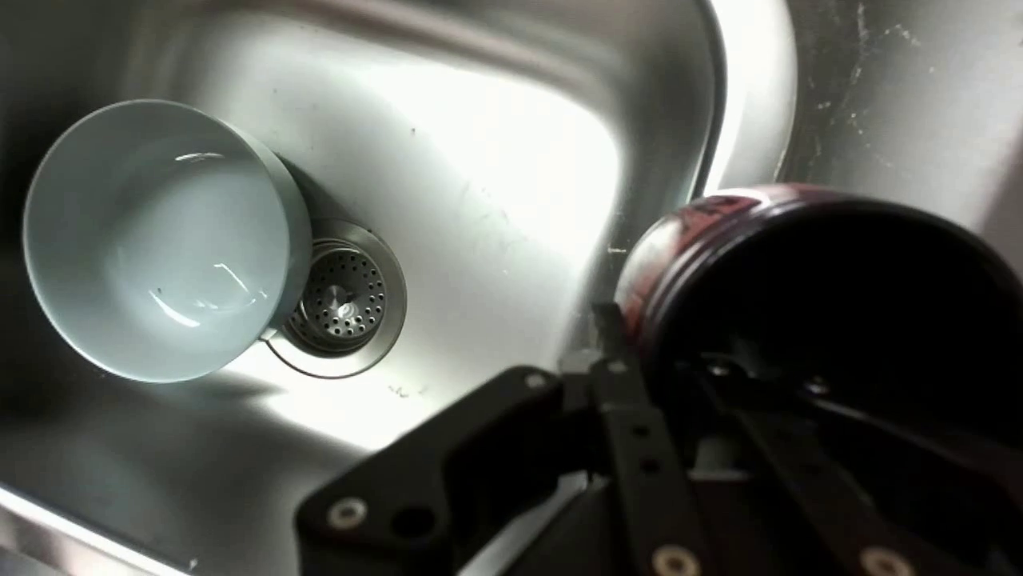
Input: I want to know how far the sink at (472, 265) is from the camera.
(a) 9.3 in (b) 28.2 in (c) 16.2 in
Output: c
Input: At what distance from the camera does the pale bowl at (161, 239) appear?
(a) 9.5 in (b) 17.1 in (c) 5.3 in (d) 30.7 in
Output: b
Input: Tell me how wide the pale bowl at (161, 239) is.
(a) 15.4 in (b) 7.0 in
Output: b
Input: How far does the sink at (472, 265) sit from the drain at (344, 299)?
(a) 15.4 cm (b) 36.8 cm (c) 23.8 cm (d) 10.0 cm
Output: d
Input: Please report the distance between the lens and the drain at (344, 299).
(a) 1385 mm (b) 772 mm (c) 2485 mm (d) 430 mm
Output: d
